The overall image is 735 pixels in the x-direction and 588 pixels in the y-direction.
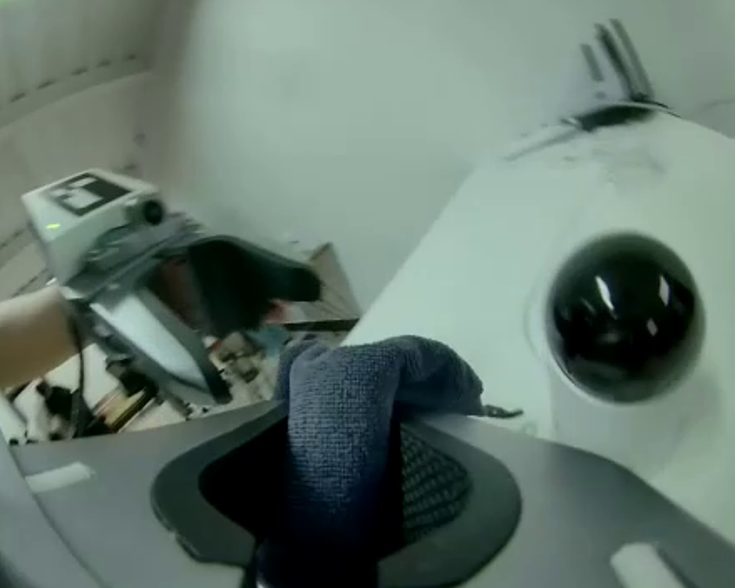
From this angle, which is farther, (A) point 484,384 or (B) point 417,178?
(B) point 417,178

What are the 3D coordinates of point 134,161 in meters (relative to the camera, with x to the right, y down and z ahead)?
(-3.033, -1.717, 2.257)

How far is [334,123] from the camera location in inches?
39.49

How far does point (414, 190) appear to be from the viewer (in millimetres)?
1055

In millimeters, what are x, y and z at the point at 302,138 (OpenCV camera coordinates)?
(-325, -800, 1129)

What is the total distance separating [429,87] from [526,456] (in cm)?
105.9

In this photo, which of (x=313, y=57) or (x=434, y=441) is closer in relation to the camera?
(x=434, y=441)

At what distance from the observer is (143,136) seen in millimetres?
1867

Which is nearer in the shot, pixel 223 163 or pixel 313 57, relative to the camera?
pixel 313 57

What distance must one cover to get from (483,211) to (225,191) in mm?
1966

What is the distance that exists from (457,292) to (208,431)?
30.9 cm

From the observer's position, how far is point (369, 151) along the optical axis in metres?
1.03

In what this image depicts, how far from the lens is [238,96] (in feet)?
3.60

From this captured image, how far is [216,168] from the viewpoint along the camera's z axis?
1603 mm

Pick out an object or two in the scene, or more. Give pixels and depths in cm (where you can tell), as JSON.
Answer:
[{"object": "dark blue cloth", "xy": [339, 444], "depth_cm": 7.6}, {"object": "dome", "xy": [627, 309]}]

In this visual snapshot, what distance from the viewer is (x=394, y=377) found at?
0.09 m

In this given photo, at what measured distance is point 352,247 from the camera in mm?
1469

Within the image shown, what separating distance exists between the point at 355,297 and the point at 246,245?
160.7 centimetres
